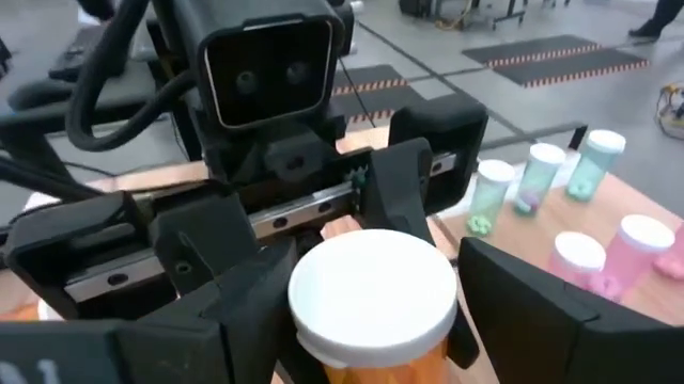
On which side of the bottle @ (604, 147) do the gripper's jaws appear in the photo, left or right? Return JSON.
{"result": "left"}
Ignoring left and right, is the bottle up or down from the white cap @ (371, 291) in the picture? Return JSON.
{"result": "up"}
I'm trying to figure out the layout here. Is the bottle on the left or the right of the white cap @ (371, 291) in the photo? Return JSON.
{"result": "right"}
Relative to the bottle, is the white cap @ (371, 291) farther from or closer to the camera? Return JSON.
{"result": "closer"}
